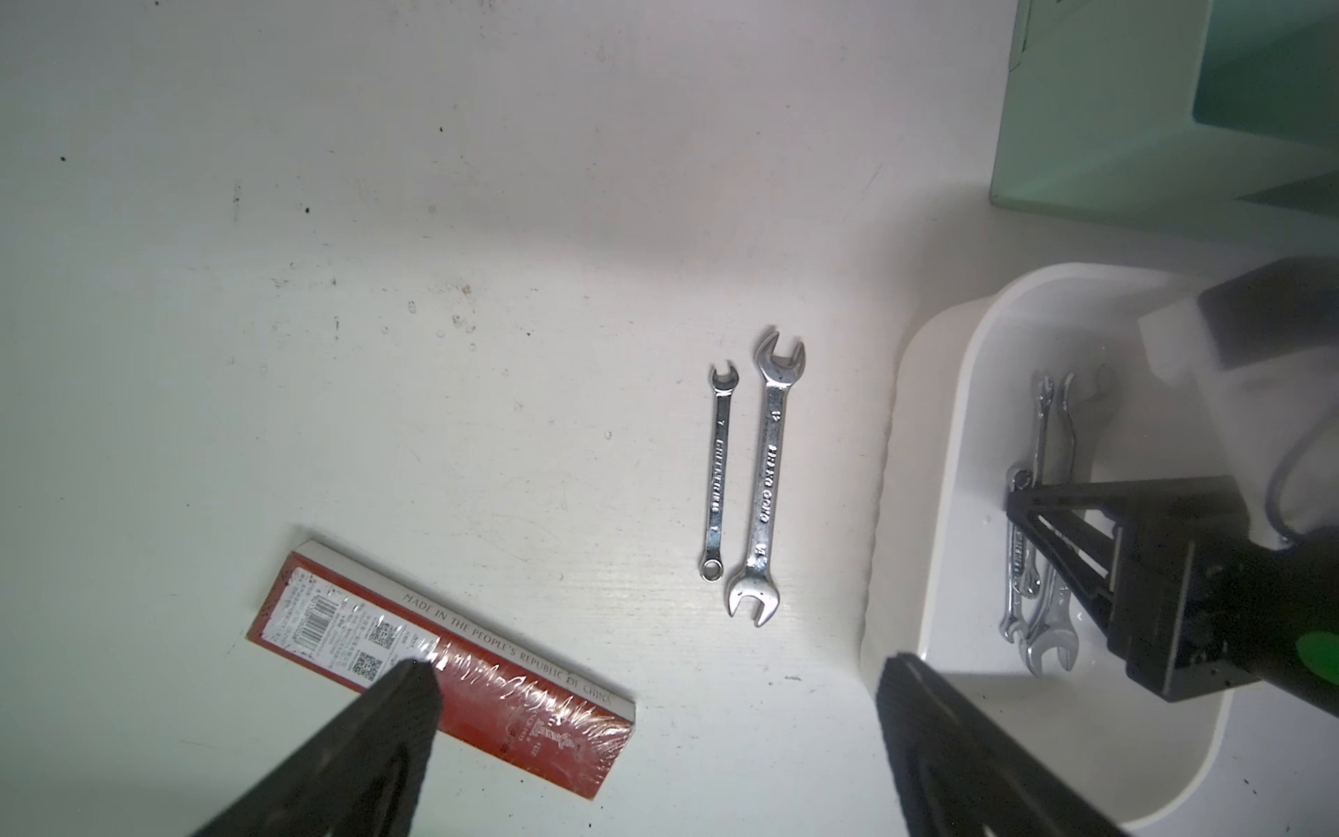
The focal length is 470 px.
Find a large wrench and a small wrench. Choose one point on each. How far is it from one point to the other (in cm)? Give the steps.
Large wrench: at (750, 582), depth ≈ 26.1 cm
Small wrench: at (722, 385), depth ≈ 24.9 cm
Difference in the image plane ≈ 10.4 cm
Depth difference = 26.1 - 24.9 = 1.2 cm
Distance = √(difference in the image plane² + depth difference²) = √(10.4² + 1.2²) = 10.5 cm
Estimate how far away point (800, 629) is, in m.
0.27
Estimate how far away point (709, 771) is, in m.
0.28
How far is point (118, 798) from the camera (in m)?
0.24
